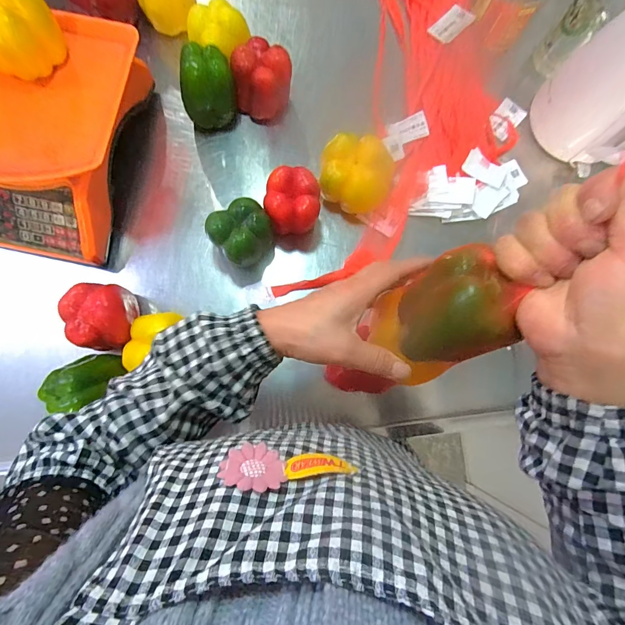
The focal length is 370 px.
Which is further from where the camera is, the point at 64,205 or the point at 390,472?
the point at 64,205

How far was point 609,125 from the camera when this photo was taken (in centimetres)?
52.5

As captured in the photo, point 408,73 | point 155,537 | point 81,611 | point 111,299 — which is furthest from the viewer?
point 408,73

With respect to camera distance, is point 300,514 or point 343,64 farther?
point 343,64

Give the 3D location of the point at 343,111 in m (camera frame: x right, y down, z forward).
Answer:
(0.045, -0.311, 0.580)

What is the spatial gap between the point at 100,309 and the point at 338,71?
0.509 metres

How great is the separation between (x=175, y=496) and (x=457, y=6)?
2.506 feet

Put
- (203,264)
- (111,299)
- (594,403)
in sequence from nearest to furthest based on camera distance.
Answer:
(594,403)
(111,299)
(203,264)

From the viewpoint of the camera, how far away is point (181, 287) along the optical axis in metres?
0.526

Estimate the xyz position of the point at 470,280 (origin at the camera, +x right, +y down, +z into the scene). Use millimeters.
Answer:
(109, -22, 267)

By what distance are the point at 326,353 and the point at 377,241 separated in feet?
0.960

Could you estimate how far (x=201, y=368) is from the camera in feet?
0.981

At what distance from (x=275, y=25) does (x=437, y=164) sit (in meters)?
0.356

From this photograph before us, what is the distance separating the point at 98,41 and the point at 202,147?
169 millimetres

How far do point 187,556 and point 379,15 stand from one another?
765 millimetres

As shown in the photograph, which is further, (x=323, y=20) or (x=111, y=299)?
(x=323, y=20)

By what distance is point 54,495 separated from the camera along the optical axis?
23.2cm

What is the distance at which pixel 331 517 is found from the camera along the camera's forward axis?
0.181 m

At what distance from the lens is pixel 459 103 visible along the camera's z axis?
573 millimetres

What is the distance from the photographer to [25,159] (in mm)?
392

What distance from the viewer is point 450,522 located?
0.208 meters

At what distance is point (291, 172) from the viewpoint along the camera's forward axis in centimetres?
47.2

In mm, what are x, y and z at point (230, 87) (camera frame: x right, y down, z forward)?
(-115, -306, 500)
